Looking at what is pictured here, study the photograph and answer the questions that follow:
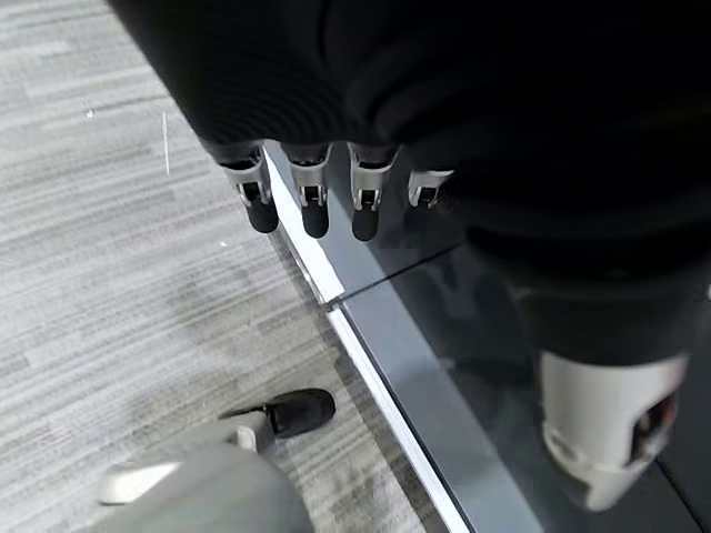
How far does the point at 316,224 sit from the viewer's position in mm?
211

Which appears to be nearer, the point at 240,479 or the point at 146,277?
the point at 240,479

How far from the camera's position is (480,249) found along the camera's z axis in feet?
0.200

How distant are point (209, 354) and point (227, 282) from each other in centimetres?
13.1

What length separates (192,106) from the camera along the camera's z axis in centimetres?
7.9

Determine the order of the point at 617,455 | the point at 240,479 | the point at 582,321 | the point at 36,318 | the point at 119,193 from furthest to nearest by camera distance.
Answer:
1. the point at 119,193
2. the point at 36,318
3. the point at 240,479
4. the point at 617,455
5. the point at 582,321

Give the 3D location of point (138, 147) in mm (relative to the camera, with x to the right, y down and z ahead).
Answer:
(-442, -274, 682)

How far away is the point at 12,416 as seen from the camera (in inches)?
19.59

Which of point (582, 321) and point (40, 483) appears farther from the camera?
point (40, 483)

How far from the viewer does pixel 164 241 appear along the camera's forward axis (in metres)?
0.630

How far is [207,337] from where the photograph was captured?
590 mm

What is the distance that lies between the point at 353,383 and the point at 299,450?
13.8 centimetres

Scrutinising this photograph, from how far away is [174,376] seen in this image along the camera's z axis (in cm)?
56.0

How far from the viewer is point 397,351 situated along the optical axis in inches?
19.36

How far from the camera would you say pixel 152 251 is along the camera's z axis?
61.9cm

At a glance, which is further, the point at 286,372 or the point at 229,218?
the point at 229,218

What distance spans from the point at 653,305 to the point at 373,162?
0.346 feet

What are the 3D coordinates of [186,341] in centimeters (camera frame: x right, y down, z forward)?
(-29.7, 9.2, 58.1)

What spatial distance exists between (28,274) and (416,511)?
746 mm

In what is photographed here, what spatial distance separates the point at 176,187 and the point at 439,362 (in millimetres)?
586

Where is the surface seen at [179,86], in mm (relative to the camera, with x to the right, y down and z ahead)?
(-37, -41, 71)

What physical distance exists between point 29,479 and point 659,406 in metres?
0.712

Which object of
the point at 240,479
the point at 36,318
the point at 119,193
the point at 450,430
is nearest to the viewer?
the point at 240,479
